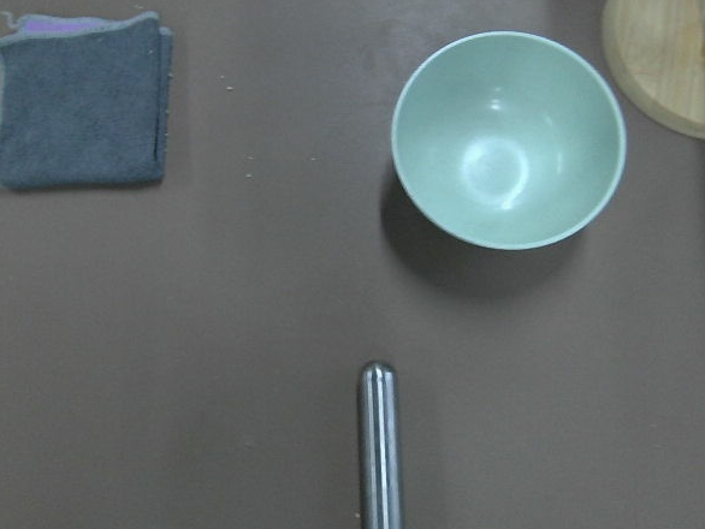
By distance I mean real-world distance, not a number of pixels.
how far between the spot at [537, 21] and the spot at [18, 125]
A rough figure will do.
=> 38cm
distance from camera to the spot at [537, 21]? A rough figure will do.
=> 40cm
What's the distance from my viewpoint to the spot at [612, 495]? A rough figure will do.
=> 34cm
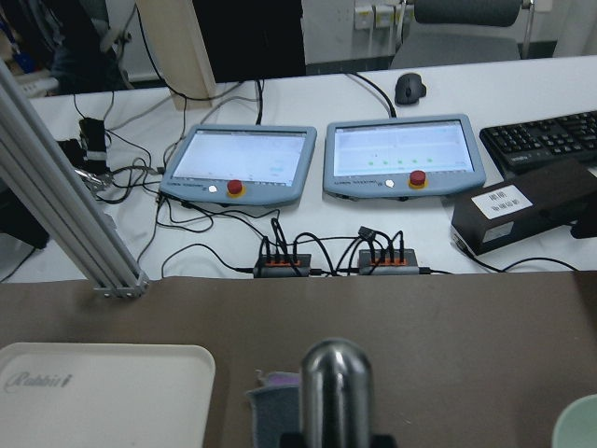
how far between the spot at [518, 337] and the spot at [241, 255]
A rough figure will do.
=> 45cm
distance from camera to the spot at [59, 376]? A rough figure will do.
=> 54cm
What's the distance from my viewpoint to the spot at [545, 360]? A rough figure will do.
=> 49cm
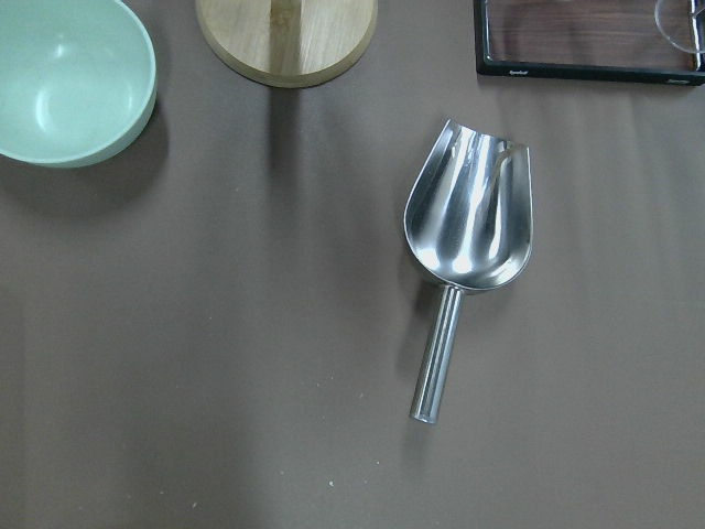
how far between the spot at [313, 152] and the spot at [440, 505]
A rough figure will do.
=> 29cm
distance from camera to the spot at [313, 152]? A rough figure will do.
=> 41cm
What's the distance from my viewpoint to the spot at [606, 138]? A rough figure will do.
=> 44cm
